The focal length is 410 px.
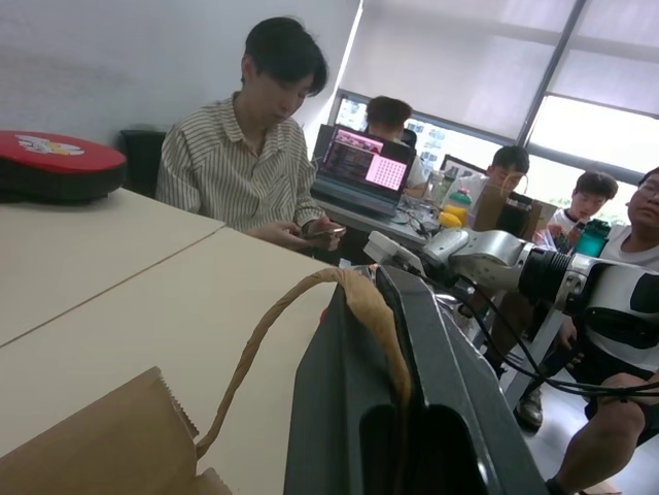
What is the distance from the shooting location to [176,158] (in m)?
0.949

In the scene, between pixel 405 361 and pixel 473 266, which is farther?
pixel 473 266

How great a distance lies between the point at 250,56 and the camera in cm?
90.7

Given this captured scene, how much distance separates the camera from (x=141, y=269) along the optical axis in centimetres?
54.0

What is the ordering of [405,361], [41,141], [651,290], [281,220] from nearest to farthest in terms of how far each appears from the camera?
[405,361] → [651,290] → [41,141] → [281,220]

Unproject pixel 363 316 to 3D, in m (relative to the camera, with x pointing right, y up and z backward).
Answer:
(0.006, -0.011, -0.066)

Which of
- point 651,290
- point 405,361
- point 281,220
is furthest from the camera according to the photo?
point 281,220

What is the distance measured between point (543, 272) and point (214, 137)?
0.779m

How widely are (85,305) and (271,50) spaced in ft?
2.243

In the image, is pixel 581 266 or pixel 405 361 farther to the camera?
pixel 581 266

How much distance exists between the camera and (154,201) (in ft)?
2.798

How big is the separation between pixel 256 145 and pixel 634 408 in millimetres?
1142

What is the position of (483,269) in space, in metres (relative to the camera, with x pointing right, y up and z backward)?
(0.176, -0.024, -0.459)

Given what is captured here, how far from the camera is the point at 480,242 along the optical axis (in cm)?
47.3

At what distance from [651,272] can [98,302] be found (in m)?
0.552

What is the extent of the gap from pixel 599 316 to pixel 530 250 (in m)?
0.097

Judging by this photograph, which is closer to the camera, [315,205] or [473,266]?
[473,266]

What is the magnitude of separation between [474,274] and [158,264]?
0.417 metres

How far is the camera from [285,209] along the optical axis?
1.103m

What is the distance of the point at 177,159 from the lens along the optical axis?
0.949m

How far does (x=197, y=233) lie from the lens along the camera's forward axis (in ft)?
2.442

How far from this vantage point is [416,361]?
2.43 inches

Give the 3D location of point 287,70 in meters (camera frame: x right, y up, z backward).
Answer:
(-0.089, 0.393, -0.893)
